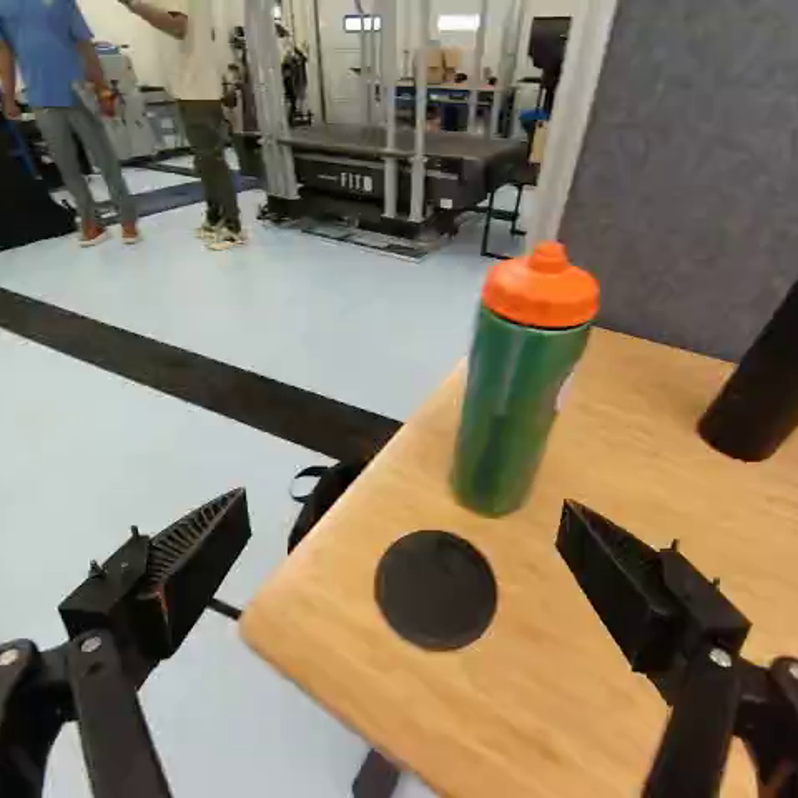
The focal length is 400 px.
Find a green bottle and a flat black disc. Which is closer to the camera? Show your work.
Green bottle: at (507, 386), depth ≈ 25.4 cm
Flat black disc: at (434, 589), depth ≈ 29.0 cm
Depths: 25.4 < 29.0
Answer: green bottle
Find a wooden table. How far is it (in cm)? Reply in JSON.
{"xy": [652, 482], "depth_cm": 38.0}
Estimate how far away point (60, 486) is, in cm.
118.0
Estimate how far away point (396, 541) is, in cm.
31.8
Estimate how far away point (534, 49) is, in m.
4.272
